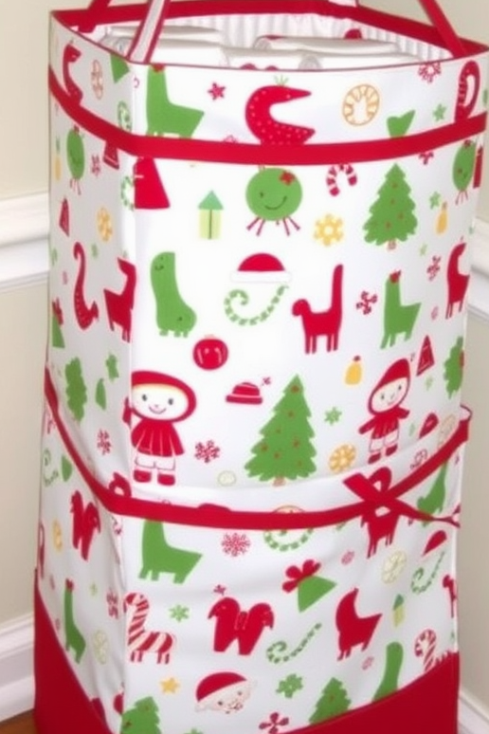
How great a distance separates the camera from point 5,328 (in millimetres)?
1426

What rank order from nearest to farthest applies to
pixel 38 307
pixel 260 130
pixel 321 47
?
pixel 260 130
pixel 321 47
pixel 38 307

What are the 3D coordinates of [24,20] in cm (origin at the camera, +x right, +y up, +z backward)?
(-24, 38, -129)

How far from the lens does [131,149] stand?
1.00 m

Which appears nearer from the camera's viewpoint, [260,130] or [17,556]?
[260,130]

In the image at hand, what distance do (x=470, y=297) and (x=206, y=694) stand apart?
513 millimetres

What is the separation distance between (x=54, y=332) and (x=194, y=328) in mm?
302

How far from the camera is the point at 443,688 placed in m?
1.37

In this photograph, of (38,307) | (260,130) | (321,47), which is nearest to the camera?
(260,130)

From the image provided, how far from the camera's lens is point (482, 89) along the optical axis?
43.6 inches

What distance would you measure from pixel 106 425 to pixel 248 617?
23cm

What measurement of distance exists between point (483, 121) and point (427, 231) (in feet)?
0.40

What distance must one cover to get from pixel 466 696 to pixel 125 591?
0.55 m

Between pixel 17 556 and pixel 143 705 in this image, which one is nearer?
pixel 143 705

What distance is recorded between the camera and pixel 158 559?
1.15 m

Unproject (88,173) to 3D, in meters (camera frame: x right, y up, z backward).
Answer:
(-0.15, 0.18, -1.11)

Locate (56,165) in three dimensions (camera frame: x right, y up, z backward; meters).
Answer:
(-0.20, 0.21, -1.22)

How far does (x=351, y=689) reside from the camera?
128 cm

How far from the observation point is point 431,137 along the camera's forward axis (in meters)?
1.07

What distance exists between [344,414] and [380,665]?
1.05 ft

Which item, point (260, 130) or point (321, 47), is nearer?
point (260, 130)

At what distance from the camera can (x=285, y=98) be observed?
0.97 meters

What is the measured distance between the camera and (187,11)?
1267mm
